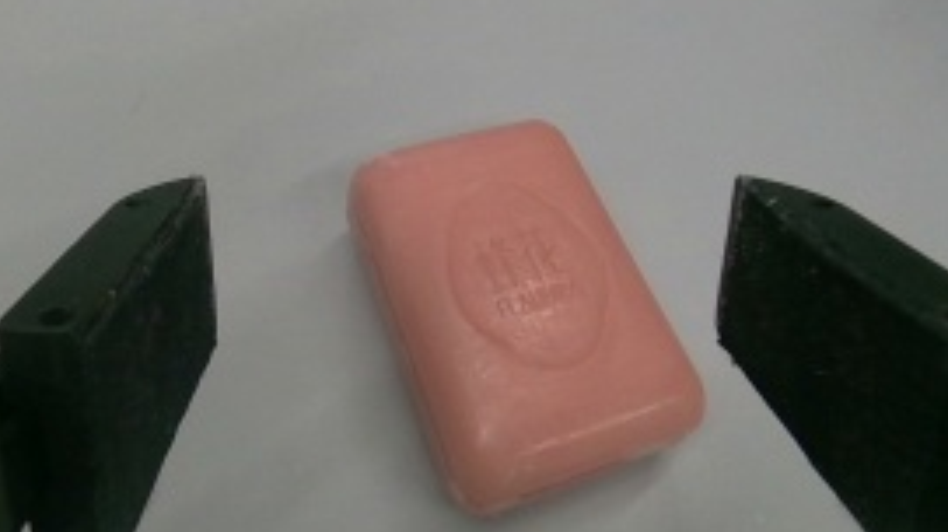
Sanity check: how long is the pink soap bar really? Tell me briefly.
Probably 0.075 meters.
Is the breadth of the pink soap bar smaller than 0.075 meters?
Yep.
